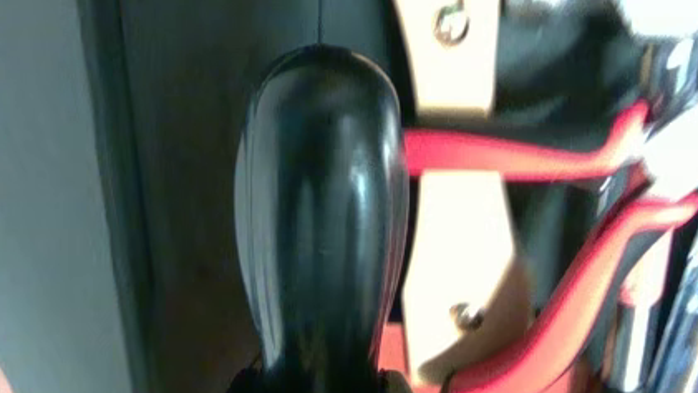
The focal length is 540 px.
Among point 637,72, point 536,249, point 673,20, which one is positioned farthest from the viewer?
point 536,249

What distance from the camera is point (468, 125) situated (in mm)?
122

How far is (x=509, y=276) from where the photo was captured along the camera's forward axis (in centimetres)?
14.2

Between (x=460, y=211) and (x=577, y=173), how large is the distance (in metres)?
0.034

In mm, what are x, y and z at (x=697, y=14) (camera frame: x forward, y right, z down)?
(103, 65, -34)

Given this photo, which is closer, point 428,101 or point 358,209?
point 358,209

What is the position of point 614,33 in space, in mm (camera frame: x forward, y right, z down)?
(125, 60, -37)

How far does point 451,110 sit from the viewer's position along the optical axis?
0.417 ft

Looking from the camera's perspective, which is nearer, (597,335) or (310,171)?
(310,171)

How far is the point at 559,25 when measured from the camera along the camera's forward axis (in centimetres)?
12.8

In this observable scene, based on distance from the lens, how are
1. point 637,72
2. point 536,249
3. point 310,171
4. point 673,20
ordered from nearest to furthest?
point 310,171
point 673,20
point 637,72
point 536,249

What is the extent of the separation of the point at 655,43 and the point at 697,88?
0.012 m

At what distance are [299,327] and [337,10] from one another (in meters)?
0.097

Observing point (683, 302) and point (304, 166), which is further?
point (683, 302)

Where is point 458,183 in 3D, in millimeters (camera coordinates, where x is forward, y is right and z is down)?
(135, 27, -3)

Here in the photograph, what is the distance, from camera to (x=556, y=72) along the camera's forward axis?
0.433ft

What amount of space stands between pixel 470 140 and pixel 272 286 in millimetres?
62

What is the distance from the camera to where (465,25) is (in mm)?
121

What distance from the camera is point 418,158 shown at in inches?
4.87

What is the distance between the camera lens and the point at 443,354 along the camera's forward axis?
15.0 cm

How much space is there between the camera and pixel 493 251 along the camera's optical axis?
0.460 feet

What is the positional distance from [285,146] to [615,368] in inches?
4.26

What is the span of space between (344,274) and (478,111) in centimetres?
7.0
